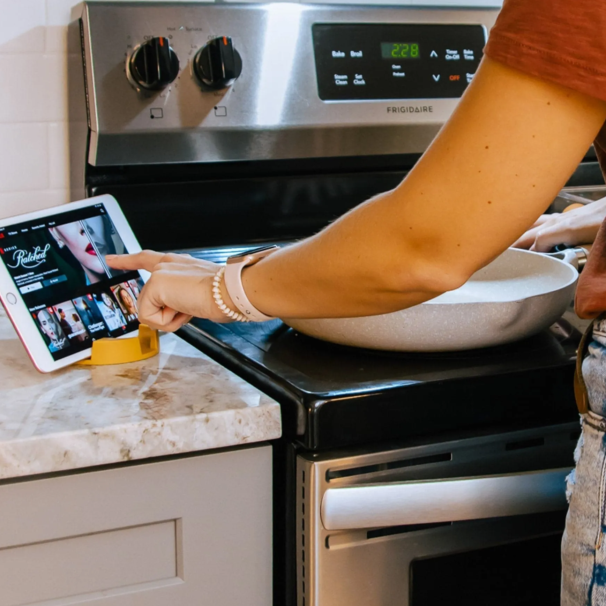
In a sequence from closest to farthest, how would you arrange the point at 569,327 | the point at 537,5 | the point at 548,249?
1. the point at 537,5
2. the point at 569,327
3. the point at 548,249

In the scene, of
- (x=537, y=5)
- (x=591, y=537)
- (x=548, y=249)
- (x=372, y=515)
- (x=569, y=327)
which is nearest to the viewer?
(x=537, y=5)

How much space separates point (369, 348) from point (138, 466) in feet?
0.87

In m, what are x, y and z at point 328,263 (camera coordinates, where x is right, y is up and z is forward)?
(0.02, 0.03, 0.71)

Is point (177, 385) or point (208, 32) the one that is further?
point (208, 32)

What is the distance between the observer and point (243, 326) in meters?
1.03

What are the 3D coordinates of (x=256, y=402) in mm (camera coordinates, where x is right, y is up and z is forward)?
(-41, -88, 829)

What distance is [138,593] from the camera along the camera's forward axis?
0.83 meters

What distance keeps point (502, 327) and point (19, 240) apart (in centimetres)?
50

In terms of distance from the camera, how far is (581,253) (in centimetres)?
113

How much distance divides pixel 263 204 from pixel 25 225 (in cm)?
52

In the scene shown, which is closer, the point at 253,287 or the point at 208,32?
the point at 253,287

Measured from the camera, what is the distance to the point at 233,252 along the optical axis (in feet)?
4.32

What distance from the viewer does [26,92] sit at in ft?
4.53

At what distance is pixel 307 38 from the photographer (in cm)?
136

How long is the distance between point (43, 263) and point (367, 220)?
0.43m

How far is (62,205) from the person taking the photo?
1.05 m

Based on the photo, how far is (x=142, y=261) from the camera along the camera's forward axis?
0.99 m

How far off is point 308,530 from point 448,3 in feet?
3.57

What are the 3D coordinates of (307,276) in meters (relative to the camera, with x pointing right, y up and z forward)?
(0.00, 0.02, 0.73)

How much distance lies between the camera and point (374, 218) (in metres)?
0.67

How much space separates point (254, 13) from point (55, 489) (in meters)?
0.80

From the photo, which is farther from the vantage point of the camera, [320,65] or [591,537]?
[320,65]
